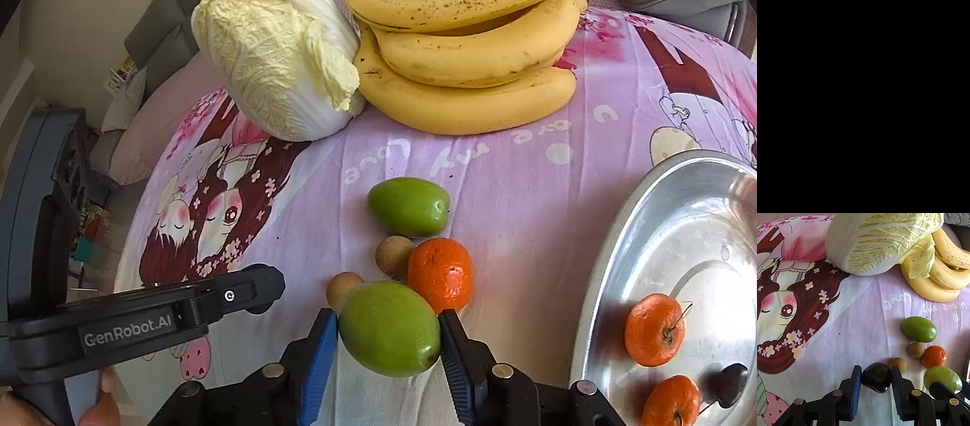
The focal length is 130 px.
Report the depth value at the slippery dark cherry at (876, 377). (in cm)
The distance between the camera and the slippery dark cherry at (876, 377) comes out to 10.3 cm.

Depth to the point at (908, 402), please. (in cm)
In camera coordinates, the point at (908, 402) has a depth of 6.5 cm.

Tell me the distance from the camera to the point at (859, 326). (in cm)
The estimated depth of the point at (859, 326) from the camera is 17.9 cm.

Does the gap between the lens and the point at (901, 359) exceed 8.7 cm?
Yes.

What's the camera's distance to the point at (909, 345), in cm?
The depth of the point at (909, 345) is 17.5 cm.

Looking at this photo, what's the depth of the point at (928, 291), in cm?
The distance between the camera and the point at (928, 291) comes out to 19.1 cm.

